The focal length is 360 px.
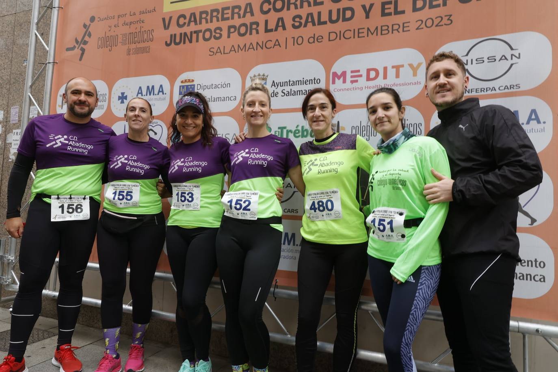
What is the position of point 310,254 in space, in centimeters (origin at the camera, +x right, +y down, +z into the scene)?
(18, 39, 204)

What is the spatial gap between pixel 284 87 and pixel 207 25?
884 millimetres

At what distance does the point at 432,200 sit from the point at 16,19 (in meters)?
4.46

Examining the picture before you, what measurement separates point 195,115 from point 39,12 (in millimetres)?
2331

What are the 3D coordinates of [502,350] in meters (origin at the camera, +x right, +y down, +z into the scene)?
(0.89, 0.66, 1.44)

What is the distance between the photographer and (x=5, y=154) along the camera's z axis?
153 inches

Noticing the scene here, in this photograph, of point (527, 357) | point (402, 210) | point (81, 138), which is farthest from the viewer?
point (81, 138)

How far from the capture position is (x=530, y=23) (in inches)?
81.2

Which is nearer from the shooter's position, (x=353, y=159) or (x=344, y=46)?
(x=353, y=159)

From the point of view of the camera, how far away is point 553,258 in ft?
6.57

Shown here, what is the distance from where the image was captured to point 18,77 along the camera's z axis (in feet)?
12.6

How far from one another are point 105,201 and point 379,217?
5.93ft

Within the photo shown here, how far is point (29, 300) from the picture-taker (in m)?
2.29

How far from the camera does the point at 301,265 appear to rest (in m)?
2.06

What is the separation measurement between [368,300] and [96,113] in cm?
280

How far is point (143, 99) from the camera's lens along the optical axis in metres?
2.56

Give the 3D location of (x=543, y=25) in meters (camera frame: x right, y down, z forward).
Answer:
(1.50, -0.91, 2.04)

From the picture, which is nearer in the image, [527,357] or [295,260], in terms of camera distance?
[527,357]

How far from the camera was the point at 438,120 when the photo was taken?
2.25m

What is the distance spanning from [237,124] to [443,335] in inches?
80.3

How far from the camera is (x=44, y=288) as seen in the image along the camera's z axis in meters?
3.49

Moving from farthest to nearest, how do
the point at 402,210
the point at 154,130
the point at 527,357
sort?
the point at 154,130 → the point at 527,357 → the point at 402,210

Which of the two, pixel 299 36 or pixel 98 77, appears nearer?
pixel 299 36
